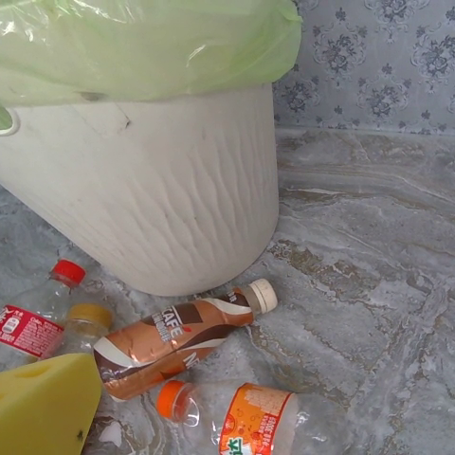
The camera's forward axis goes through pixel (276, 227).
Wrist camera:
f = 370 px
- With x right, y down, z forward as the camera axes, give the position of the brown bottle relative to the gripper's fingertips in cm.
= (-11.5, 7.1, 20.8)
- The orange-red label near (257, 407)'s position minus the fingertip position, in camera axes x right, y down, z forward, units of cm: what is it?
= (-1.5, 9.9, 18.4)
